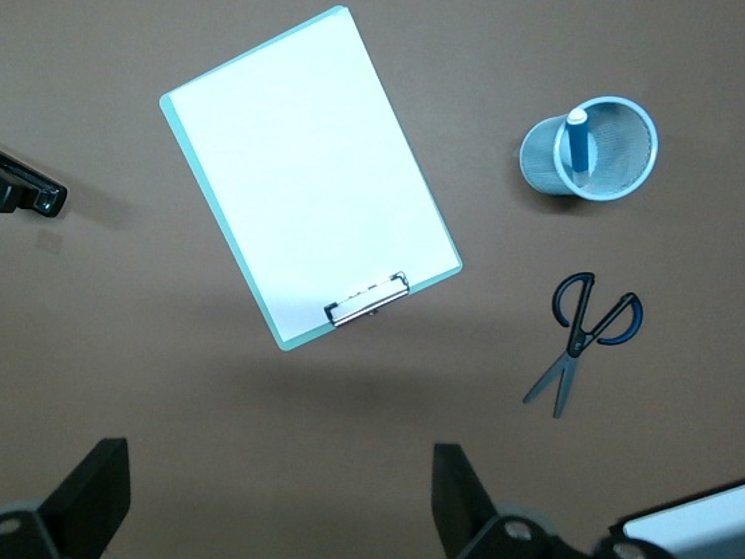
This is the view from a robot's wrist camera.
Q: Question for the scene: gripper goes 70 cm ahead in its facing direction — is the clipboard near (291, 137) still beyond it? Return a boolean.
A: False
Q: wrist cam: the clipboard near (291, 137) above or below the jaws' center line, how far
(Unit: cm)
A: Up by 15.1 cm
